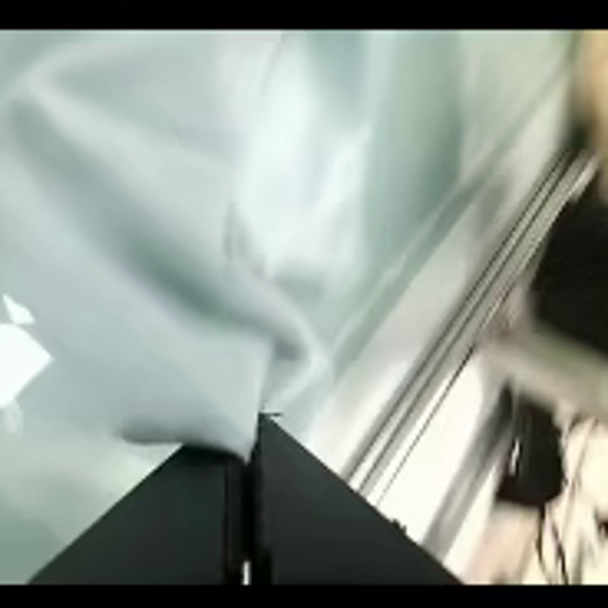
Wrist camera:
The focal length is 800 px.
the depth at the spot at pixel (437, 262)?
I'd estimate 16.3 inches.

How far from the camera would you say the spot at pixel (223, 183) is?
The camera is 10.4 inches from the spot at pixel (223, 183).

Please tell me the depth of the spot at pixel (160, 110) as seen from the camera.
The spot at pixel (160, 110) sits about 9.2 inches away.

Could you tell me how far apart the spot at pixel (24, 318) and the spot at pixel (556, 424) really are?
I get 17.5 inches.

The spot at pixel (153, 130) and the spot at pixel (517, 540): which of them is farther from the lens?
The spot at pixel (517, 540) is further.

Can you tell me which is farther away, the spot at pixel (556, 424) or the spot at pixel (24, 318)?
That's the spot at pixel (556, 424).

